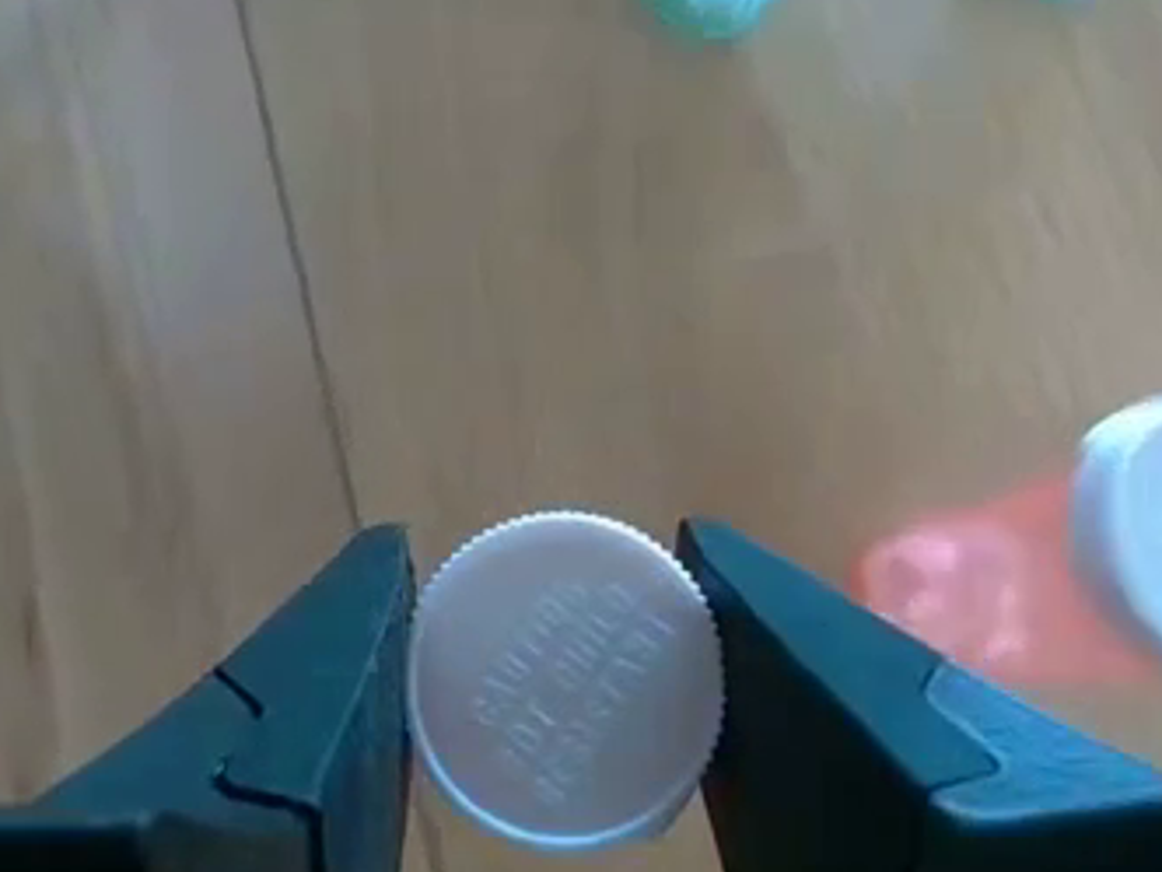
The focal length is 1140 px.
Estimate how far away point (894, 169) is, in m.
0.187
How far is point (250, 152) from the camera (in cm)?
33.7
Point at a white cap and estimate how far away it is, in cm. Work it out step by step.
Pixel: (568, 639)
Edges: (565, 513), (565, 849)
Apparent size = 849 − 513 = 336 px
Physical size ≈ 2.6 cm
Depth = focal length × physical size / apparent size = 1140 × 2.6 / 336 = 8.8 cm
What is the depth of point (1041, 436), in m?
0.177
